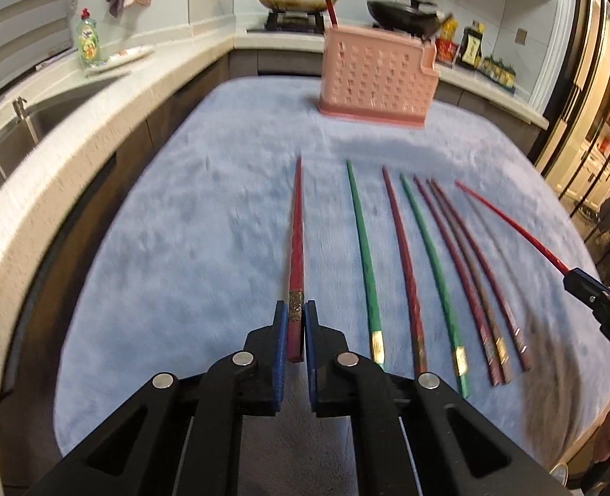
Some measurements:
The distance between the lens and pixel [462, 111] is 49.4cm.
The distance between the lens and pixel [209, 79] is 51.0cm.
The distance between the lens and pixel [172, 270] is 18.5cm.
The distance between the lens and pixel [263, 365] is 8.0cm.
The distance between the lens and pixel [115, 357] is 13.7cm.
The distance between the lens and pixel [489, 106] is 70.5cm.
